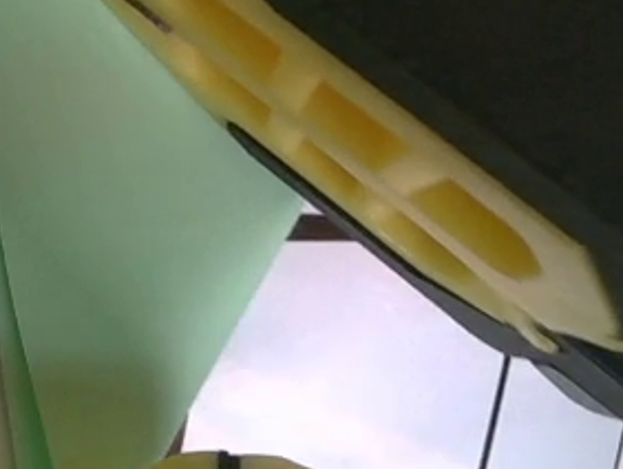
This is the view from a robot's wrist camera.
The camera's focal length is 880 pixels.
Query: Find the real distance, not the image one, between pixel (x=531, y=410) and pixel (x=460, y=394). Report lengths in centimeters.
Result: roughly 4.0 cm
Query: Find the real distance, not the image one, between pixel (x=281, y=76) and pixel (x=3, y=390). Report lengths in centimeters.
Result: roughly 4.8 cm
Query: Find the real distance, not the image one, between pixel (x=268, y=326) and pixel (x=74, y=76). Report lengths in centimeters.
Result: roughly 5.0 cm
